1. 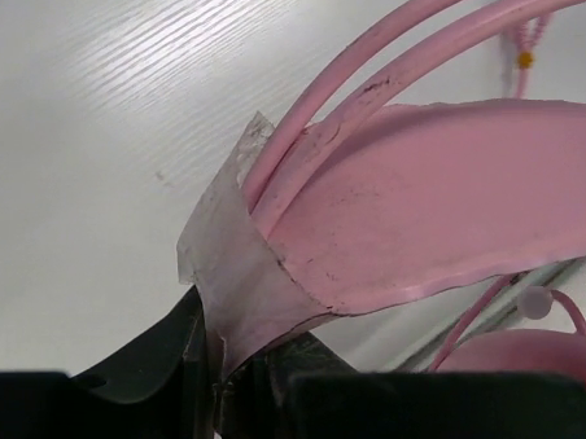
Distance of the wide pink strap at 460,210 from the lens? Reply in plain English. 0.095 m from the camera.
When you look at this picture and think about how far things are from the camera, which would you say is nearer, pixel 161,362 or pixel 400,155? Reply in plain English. Pretty sure it's pixel 161,362.
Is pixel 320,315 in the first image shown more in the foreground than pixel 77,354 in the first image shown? yes
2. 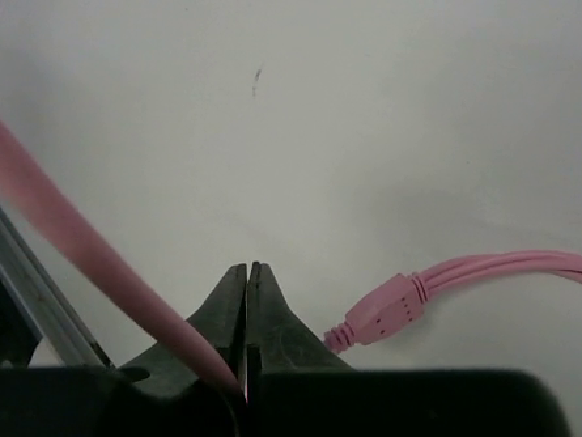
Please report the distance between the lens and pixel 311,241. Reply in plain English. It's roughly 0.221 m from the lens.
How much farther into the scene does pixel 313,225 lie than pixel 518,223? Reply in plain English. Approximately 0.054 m.
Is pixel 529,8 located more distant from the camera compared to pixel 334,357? yes
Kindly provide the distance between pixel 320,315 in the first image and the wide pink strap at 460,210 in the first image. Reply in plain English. The distance is about 0.032 m.
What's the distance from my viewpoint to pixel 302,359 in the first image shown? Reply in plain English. 0.082 m.
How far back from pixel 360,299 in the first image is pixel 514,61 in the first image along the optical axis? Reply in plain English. 0.291 m farther.
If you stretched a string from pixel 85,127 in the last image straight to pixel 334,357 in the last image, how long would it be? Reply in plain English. Somewhere around 0.334 m.
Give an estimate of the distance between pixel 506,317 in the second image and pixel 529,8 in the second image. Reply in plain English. Just about 0.102 m.
